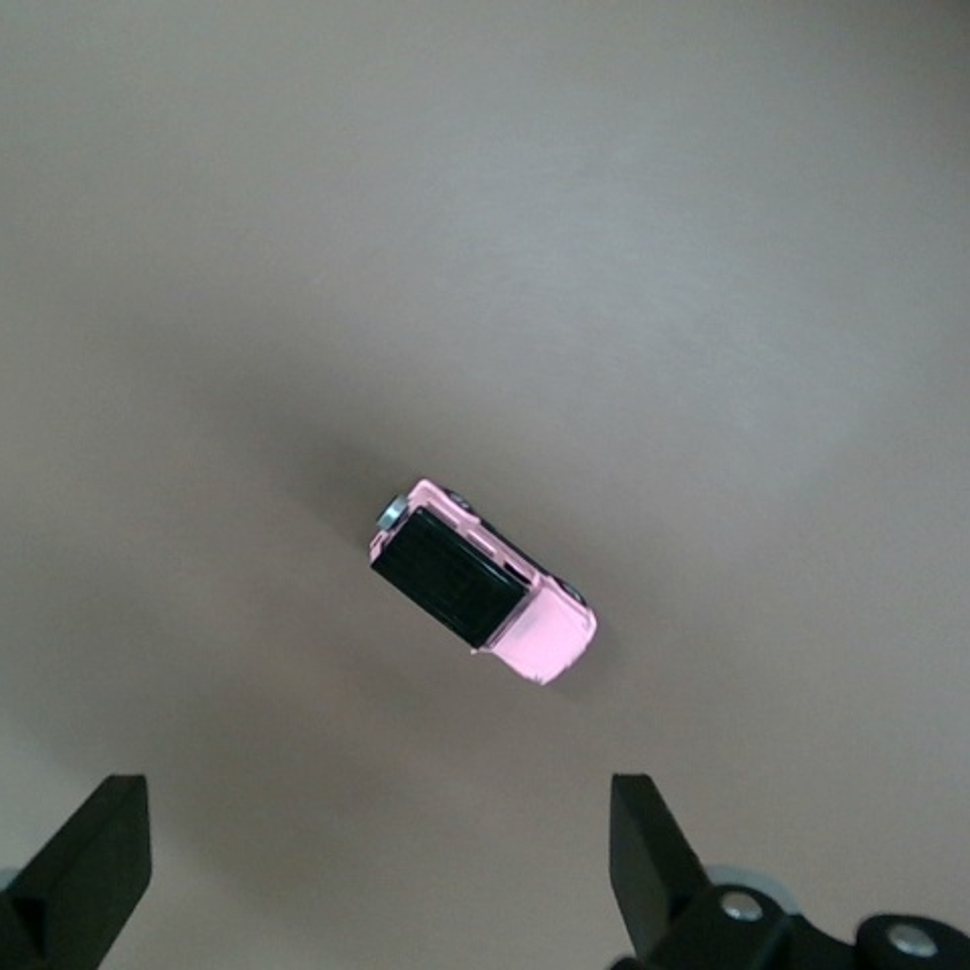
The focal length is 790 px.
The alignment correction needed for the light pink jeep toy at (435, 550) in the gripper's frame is 0.012 m to the right and 0.015 m up.
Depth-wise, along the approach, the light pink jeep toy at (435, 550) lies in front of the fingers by 0.223 m.
